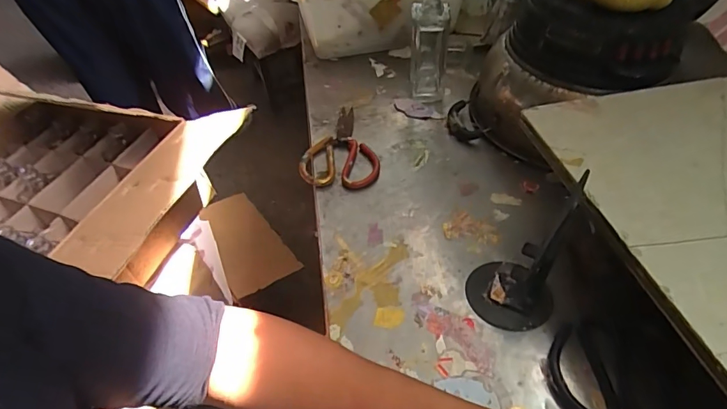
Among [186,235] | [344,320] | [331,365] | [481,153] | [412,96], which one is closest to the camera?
[331,365]

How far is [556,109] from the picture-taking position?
0.523 meters

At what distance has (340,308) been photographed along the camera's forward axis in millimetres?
490

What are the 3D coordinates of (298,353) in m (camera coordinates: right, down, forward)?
(-0.051, 0.115, 0.343)

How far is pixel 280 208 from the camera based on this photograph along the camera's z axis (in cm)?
150.4

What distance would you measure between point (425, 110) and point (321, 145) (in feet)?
0.657

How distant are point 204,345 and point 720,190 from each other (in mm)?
472

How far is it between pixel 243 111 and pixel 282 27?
3.330 feet

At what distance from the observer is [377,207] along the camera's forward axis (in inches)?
23.98

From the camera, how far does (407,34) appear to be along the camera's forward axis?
0.894m

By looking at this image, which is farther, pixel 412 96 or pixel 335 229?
pixel 412 96

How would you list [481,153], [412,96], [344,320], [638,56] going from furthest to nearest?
[412,96] → [481,153] → [638,56] → [344,320]

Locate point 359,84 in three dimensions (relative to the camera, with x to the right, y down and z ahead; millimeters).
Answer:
(-8, -228, 842)

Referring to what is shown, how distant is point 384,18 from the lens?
0.857 m

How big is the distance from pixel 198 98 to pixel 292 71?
398mm

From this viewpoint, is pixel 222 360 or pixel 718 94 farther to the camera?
pixel 718 94

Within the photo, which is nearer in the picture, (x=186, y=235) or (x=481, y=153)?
(x=481, y=153)

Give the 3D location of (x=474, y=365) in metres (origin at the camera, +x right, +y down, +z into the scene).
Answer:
(0.110, 0.159, 0.439)

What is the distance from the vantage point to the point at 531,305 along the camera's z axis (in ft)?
1.521

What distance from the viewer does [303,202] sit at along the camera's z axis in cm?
146.7

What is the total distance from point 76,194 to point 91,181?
3.2 cm

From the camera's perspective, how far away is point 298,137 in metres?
1.565

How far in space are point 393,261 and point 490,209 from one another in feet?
0.533
